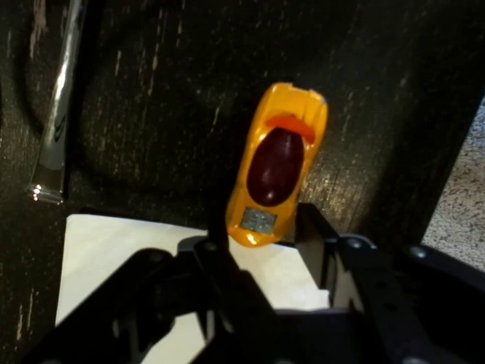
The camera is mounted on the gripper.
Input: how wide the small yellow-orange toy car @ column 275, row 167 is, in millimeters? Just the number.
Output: 26
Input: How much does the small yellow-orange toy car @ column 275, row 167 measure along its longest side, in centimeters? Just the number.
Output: 6.6
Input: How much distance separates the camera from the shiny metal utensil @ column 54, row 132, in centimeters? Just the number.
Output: 16.3
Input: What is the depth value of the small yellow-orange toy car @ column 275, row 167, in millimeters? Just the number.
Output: 143
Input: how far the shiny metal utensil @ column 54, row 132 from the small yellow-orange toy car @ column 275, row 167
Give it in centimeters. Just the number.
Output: 9.6
